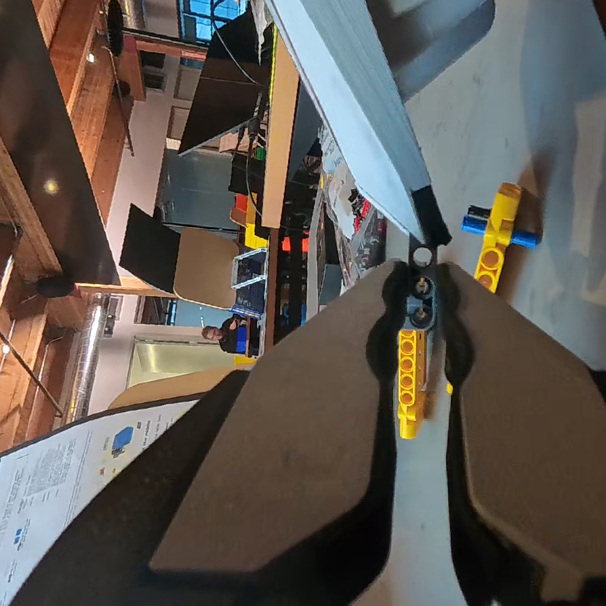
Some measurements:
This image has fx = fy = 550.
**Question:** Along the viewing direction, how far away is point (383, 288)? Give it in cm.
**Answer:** 11.7

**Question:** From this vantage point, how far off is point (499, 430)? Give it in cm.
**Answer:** 7.8

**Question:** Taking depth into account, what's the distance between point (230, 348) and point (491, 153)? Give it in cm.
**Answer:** 446.1

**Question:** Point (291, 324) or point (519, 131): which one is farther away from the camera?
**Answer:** point (291, 324)

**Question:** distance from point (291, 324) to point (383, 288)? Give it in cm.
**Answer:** 211.3

